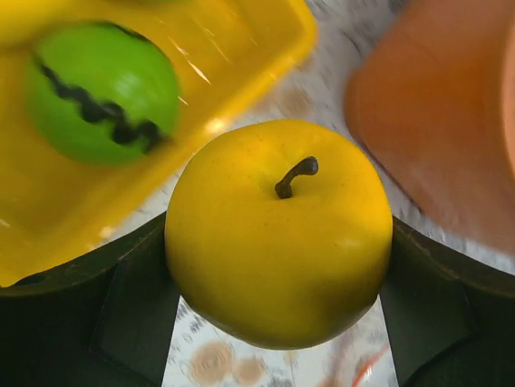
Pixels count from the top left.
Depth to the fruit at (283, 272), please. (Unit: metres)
0.094 metres
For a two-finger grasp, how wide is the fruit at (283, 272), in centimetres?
6.9 centimetres
